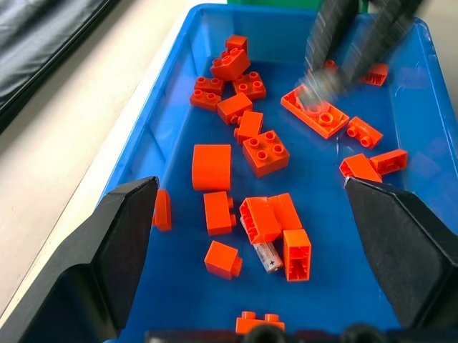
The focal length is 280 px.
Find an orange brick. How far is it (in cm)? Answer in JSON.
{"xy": [265, 151], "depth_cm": 22.1}
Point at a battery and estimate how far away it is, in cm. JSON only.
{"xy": [266, 251], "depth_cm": 18.7}
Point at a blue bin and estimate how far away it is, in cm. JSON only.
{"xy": [416, 106], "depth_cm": 22.2}
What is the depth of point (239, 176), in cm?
23.2
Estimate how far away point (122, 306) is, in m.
0.071
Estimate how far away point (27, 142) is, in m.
0.261
